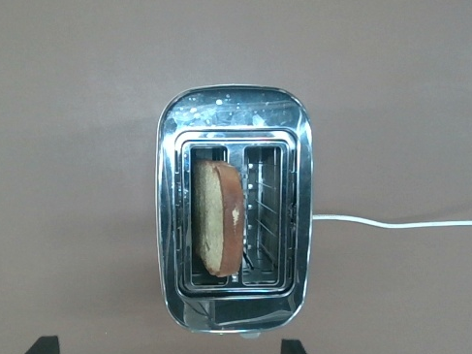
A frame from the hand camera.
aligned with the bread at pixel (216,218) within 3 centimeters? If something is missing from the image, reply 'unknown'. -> No
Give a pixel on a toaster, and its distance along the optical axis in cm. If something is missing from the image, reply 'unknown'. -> (298,210), 37 centimeters
